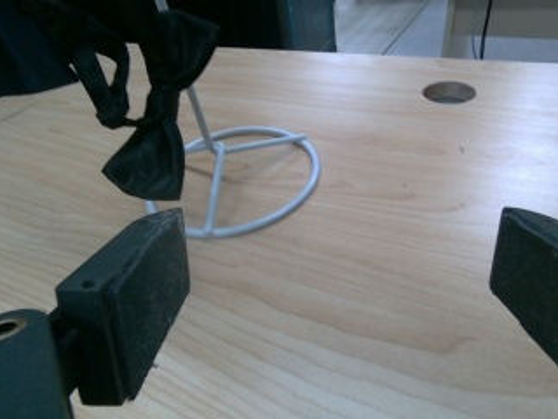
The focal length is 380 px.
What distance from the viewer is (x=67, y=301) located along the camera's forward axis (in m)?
0.065

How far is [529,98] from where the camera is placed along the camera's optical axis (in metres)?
0.320

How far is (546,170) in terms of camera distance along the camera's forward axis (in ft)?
0.814

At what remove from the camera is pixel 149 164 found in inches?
7.82

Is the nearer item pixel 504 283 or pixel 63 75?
pixel 504 283

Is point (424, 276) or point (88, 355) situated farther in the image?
point (424, 276)

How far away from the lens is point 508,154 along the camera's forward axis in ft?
0.878

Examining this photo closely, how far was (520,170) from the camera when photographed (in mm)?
253

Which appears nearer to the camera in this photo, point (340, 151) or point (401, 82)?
point (340, 151)

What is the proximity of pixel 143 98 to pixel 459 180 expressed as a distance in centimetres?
36.0

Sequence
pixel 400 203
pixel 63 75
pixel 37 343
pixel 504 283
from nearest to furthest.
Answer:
pixel 37 343 → pixel 504 283 → pixel 63 75 → pixel 400 203

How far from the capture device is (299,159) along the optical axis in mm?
307

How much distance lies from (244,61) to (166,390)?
41.5cm

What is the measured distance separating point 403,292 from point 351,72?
0.297 m

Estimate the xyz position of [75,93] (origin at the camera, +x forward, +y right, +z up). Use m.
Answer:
(0.498, -0.255, 0.147)

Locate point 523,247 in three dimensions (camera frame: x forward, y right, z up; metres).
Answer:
(0.080, 0.055, -0.008)

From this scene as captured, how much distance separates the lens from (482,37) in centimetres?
124.8

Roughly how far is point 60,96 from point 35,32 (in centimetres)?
36.7

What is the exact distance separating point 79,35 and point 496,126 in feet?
0.963

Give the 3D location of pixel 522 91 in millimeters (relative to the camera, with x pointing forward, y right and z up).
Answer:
(332, 226, 109)

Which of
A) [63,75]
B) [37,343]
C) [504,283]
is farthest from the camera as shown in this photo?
[63,75]

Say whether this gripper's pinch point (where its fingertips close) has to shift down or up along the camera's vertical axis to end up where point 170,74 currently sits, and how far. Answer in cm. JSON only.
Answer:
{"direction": "up", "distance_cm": 7.7}

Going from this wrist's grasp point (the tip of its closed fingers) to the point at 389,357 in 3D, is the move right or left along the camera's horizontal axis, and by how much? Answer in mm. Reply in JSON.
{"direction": "right", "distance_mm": 34}

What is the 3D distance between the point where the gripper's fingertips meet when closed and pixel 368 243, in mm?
124

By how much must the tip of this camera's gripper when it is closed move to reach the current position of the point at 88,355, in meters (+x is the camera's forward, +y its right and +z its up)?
(-0.044, -0.050, -0.018)

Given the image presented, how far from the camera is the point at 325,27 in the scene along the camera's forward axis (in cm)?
186.4

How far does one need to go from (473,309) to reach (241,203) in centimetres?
16.6
